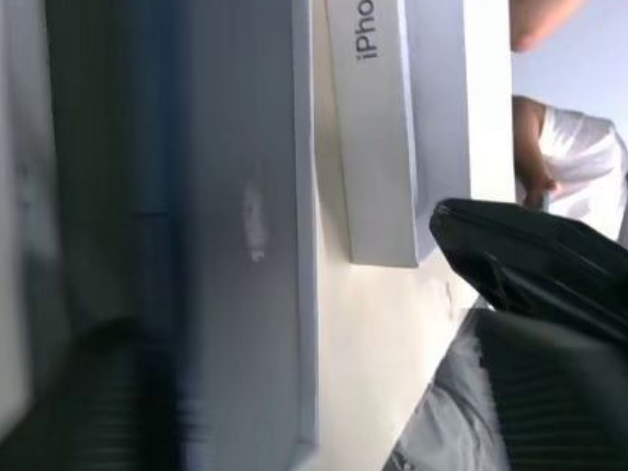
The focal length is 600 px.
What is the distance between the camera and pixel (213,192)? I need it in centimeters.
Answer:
9.2 centimeters.
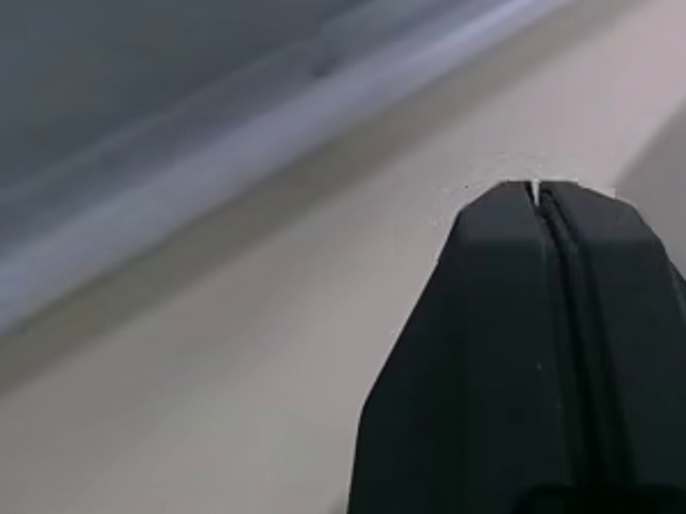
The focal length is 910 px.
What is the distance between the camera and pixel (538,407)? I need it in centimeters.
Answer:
6.2 centimeters.
